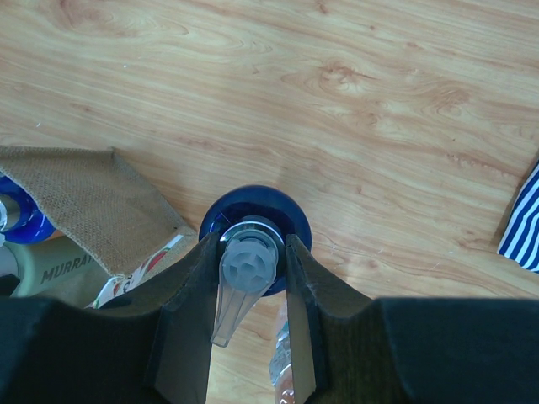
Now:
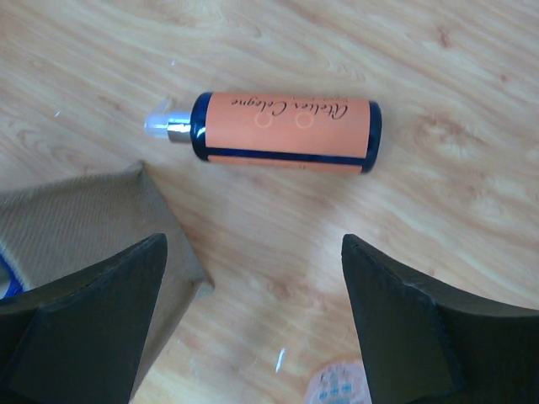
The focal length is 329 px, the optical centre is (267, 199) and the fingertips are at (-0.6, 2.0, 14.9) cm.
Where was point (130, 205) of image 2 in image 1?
[106, 175]
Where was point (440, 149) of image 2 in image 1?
[340, 89]
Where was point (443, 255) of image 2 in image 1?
[364, 173]
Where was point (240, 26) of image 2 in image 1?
[171, 28]
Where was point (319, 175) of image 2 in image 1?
[255, 130]
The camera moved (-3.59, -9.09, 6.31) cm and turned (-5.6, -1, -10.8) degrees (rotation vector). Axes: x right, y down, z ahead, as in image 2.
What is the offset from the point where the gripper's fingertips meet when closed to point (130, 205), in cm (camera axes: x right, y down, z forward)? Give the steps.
Match in image 1: (106, 175)
Lens distortion: small
Corrected for the turn = (106, 175) rotated by (5.6, 1, 10.8) degrees = (121, 113)
Disparity in y = 113 − 205 = -92 px
Pixels from centre = 113 − 199 = -86 px
Depth = (focal length × move down − pixels from centre × move ahead) ÷ disparity = (329 × (-9.09) − (-86) × 6.31) ÷ (-92) = (-2990.61 − (-542.66)) ÷ (-92) = -2447.95 ÷ (-92) = 26.6 cm
Right of the camera = (x − centre x) × depth ÷ focal length = (130 − 267) × 26.6 ÷ 329 = -11.1 cm
Down from the camera = (y − centre y) × depth ÷ focal length = (205 − 199) × 26.6 ÷ 329 = 0.5 cm
Offset = (right, down, depth) − fingertips = (-11.1, 0.5, 26.6) − (-0.6, 2.0, 14.9) = (-10.5, -1.5, 11.7) cm
Is that point where the fingertips would close? no
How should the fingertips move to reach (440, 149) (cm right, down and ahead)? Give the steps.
Match in image 1: (340, 89)
Lens distortion: small
Corrected for the turn = (340, 89) rotated by (5.6, 1, 10.8) degrees = (372, 69)
Disparity in y = 69 − 149 = -80 px
Pixels from centre = 69 − 199 = -130 px
Depth = (focal length × move down − pixels from centre × move ahead) ÷ disparity = (329 × (-9.09) − (-130) × 6.31) ÷ (-80) = (-2990.61 − (-820.3)) ÷ (-80) = -2170.31 ÷ (-80) = 27.1 cm
Right of the camera ≈ 14.4 cm
Down from the camera ≈ -4.2 cm
Offset = (right, down, depth) − fingertips = (14.4, -4.2, 27.1) − (-0.6, 2.0, 14.9) = (15.0, -6.2, 12.2) cm
Is that point where the fingertips would close? no
